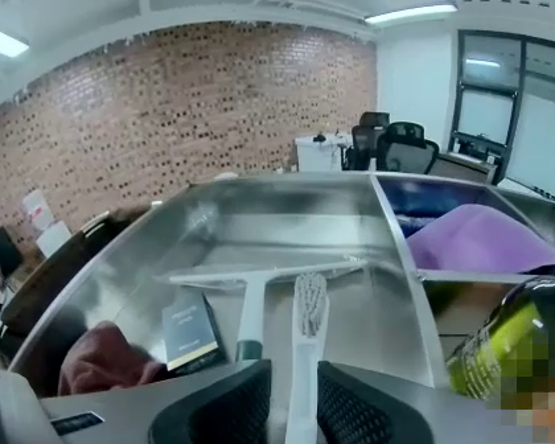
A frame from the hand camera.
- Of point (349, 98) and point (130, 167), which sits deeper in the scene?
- point (349, 98)
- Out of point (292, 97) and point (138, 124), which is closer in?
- point (138, 124)
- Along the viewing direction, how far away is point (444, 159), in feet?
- 9.3 ft
